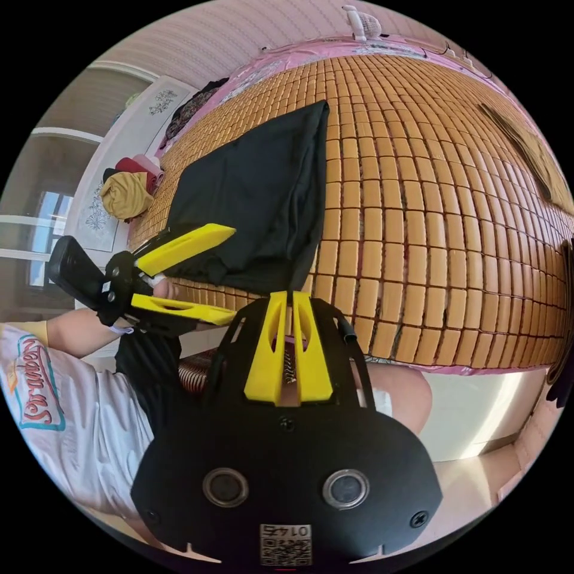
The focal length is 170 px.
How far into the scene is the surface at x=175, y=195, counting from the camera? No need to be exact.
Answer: The camera is 41cm from the surface at x=175, y=195.
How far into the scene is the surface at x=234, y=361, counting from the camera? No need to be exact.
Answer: The camera is 7cm from the surface at x=234, y=361.
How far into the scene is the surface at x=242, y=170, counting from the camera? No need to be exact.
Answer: The camera is 26cm from the surface at x=242, y=170.
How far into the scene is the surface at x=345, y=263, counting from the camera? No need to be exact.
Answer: The camera is 18cm from the surface at x=345, y=263.
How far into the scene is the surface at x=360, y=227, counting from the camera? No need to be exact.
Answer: The camera is 18cm from the surface at x=360, y=227.
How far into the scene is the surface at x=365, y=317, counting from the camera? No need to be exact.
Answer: The camera is 17cm from the surface at x=365, y=317.
